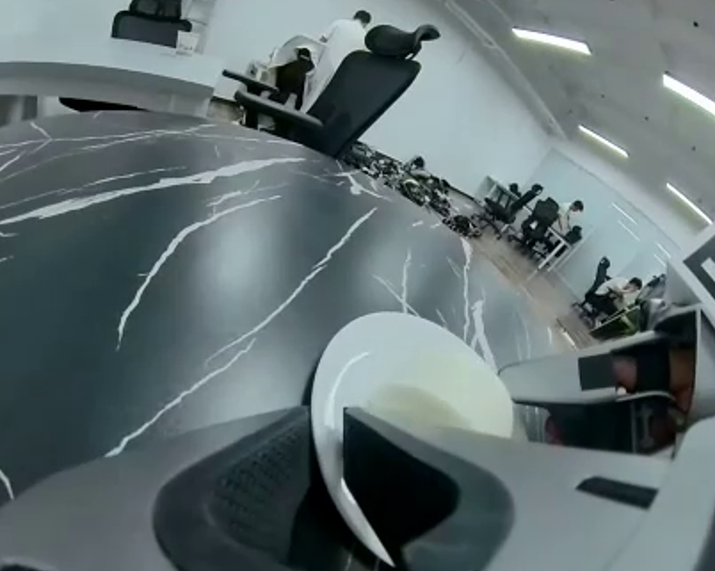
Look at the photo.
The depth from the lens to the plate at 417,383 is 15.5 centimetres.
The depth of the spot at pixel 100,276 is 10.5 centimetres.
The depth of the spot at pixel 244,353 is 12.2 centimetres.
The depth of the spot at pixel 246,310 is 14.1 centimetres.
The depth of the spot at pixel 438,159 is 497.6 centimetres.
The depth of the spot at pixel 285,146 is 39.0 centimetres.
